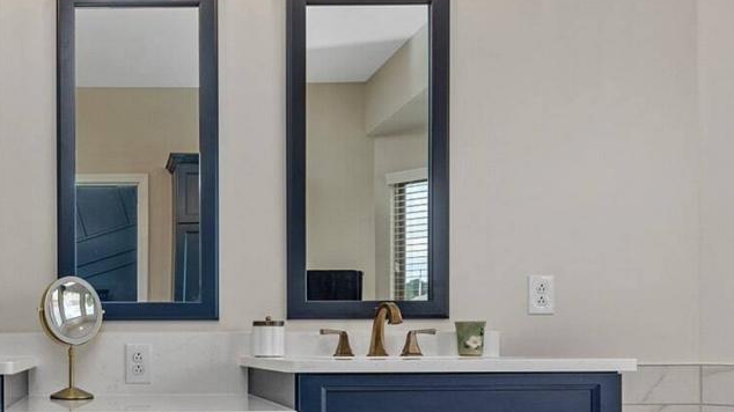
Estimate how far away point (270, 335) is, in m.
2.141
